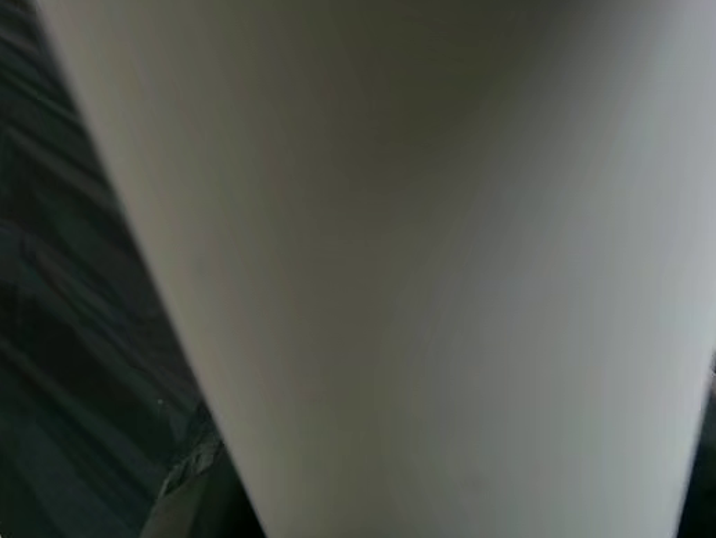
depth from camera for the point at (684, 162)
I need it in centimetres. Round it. Approximately 5 centimetres.
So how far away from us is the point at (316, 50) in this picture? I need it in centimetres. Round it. The point at (316, 50) sits about 4 centimetres away.
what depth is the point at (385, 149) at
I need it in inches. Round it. That's 2 inches.
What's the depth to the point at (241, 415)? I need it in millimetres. It's 64 millimetres away.
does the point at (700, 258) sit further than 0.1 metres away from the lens no
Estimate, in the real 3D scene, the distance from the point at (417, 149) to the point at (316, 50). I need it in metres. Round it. Estimated: 0.01 metres.
